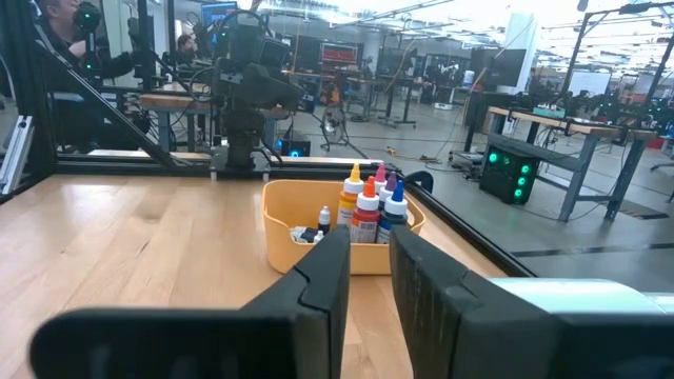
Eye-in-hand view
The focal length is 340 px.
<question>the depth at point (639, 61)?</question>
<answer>approximately 125.5 inches</answer>
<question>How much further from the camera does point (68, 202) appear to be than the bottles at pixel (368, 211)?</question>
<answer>approximately 4.2 inches</answer>
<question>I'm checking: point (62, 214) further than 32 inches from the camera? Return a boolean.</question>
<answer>false</answer>
